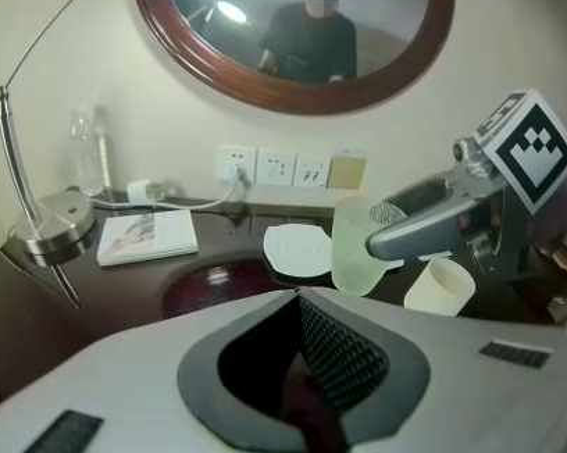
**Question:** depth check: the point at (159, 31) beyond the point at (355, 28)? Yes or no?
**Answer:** No.

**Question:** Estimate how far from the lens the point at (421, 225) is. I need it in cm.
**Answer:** 14.8

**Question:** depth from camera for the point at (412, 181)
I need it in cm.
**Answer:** 58.2

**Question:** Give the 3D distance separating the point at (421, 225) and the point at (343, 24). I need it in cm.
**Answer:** 46.6

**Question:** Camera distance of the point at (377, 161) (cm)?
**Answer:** 53.1

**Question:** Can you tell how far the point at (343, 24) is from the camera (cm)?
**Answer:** 31.2

